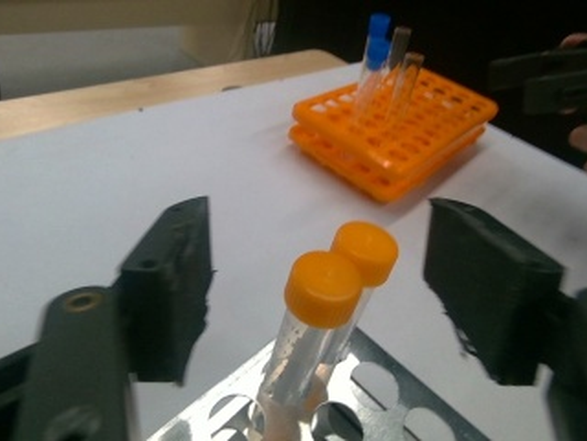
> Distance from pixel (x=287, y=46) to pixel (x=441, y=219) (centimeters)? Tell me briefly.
About 154 centimeters.
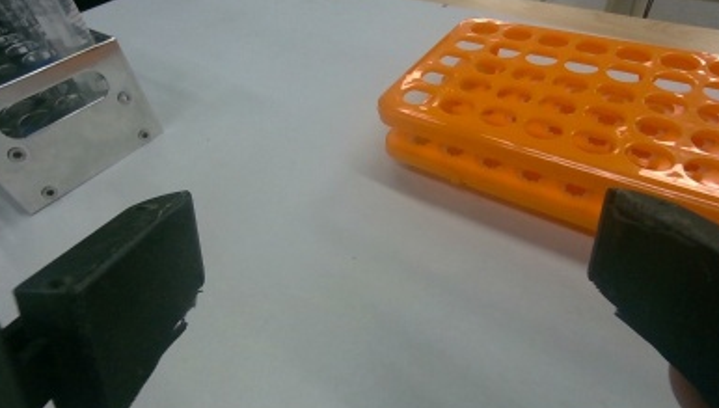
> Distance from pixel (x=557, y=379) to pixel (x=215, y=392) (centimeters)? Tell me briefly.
About 14 centimeters.
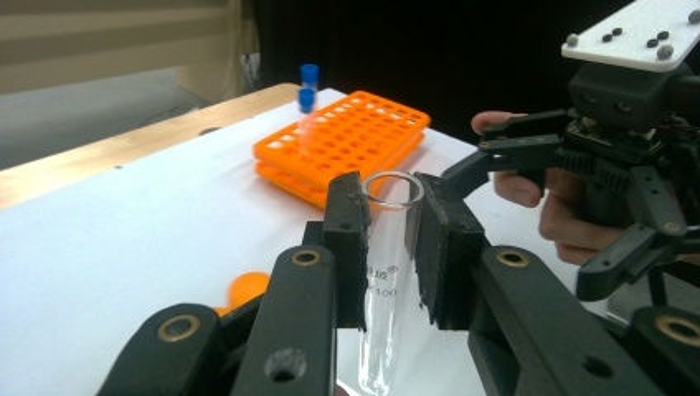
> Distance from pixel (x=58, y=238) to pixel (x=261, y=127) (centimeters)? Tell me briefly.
About 28 centimeters.
